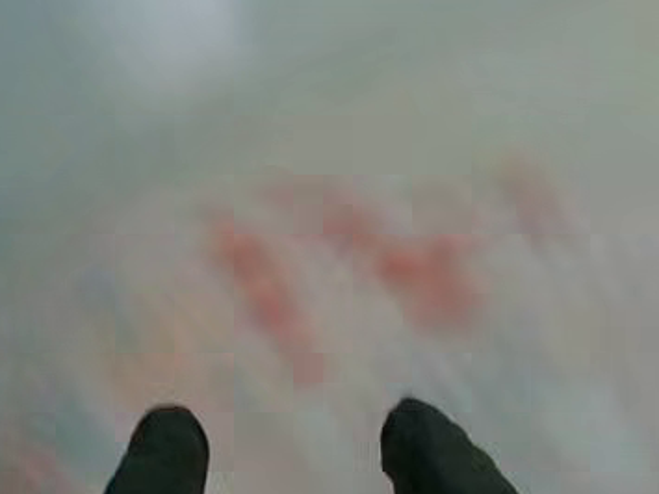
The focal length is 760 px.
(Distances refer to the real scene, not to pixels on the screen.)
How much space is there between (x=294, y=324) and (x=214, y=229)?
10.4 cm

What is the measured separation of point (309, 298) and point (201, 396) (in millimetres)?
67

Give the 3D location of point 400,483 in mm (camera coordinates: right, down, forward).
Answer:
(9, 30, 95)

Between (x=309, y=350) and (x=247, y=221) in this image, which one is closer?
(x=309, y=350)

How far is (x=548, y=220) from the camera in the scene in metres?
0.349

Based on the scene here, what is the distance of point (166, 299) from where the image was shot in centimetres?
36.6

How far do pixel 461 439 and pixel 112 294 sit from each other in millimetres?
321

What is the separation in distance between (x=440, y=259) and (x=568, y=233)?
54 millimetres

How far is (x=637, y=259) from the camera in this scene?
1.023ft

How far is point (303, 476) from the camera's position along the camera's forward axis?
0.257 metres

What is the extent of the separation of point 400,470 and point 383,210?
29.5 centimetres

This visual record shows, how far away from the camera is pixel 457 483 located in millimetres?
83

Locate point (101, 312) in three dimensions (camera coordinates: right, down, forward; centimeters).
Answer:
(-11.9, 3.4, 38.1)

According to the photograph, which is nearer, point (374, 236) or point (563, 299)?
point (563, 299)

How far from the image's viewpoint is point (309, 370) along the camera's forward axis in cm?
29.8

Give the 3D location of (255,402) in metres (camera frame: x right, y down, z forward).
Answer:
(-0.029, 0.061, 0.292)

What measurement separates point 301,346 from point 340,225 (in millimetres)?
90

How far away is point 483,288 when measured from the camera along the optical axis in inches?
12.52

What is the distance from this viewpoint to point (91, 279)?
0.409 meters

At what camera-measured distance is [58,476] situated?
301 mm
